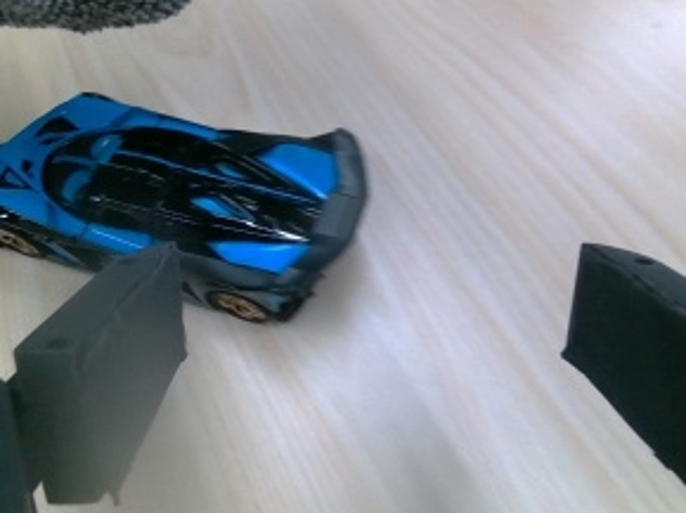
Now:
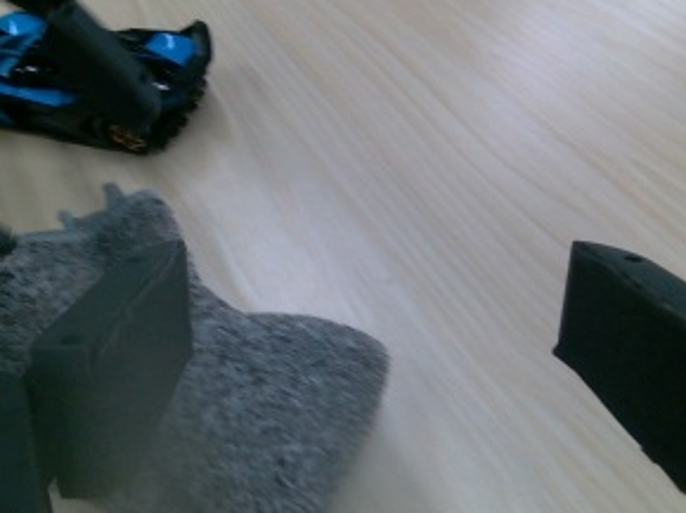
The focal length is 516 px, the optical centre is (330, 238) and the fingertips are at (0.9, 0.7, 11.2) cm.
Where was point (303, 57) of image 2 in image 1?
[471, 170]
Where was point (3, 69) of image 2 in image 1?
[69, 190]
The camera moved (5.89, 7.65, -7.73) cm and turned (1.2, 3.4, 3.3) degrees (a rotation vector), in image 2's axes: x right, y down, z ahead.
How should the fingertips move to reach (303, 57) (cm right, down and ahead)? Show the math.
Same point in image 1: (471, 170)
Lens distortion: small
With the camera's turn undone = (471, 170) rotated by (-1.2, -3.4, -3.3) degrees = (435, 175)
Shift in x = 435 - 303 = 132 px
Pixels from centre = 435 - 330 = 105 px
Depth = (focal length × move right - pixels from centre × move ahead) / shift = (516 × 5.89 - 105 × (-7.73)) / 132 = (3039.24 - (-811.65)) / 132 = 3850.89 / 132 = 29.2 cm
Right of the camera = (x - centre x) × depth / focal length = (303 - 330) × 29.2 / 516 = -1.5 cm
Down from the camera = (y - centre y) × depth / focal length = (57 - 238) × 29.2 / 516 = -10.2 cm
From the fingertips = (right, down, depth) - fingertips = (-1.5, -10.2, 29.2) - (0.9, 0.7, 11.2) = (-2.4, -10.9, 18.0) cm
Is that point where the fingertips would close? no
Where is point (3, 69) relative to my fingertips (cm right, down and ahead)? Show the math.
Same point in image 1: (69, 190)
Lens distortion: small
With the camera's turn undone = (69, 190) rotated by (-1.2, -3.4, -3.3) degrees = (28, 216)
Shift in y = 216 - 69 = 147 px
Pixels from centre = 216 - 238 = -22 px
Depth = (focal length × move down - pixels from centre × move ahead) / shift = (516 × 7.65 - (-22) × (-7.73)) / 147 = (3947.4 - 170.06) / 147 = 3777.34 / 147 = 25.7 cm
Right of the camera ≈ -16.5 cm
Down from the camera ≈ -8.5 cm
From the fingertips = (right, down, depth) - fingertips = (-16.5, -8.5, 25.7) - (0.9, 0.7, 11.2) = (-17.4, -9.2, 14.5) cm
Is that point where the fingertips would close? no
